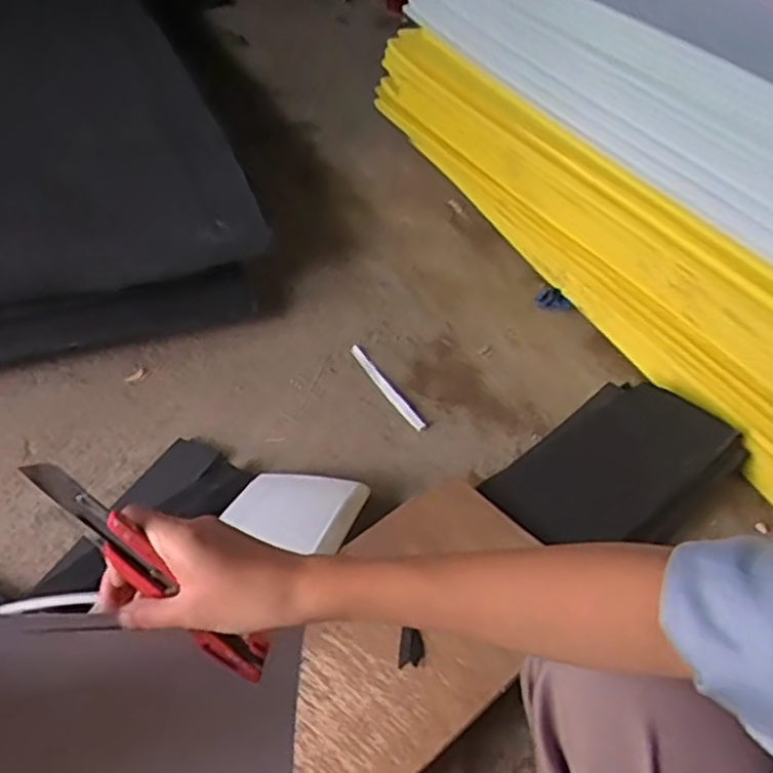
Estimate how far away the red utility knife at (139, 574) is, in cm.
39.9
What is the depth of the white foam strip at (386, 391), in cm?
109.5
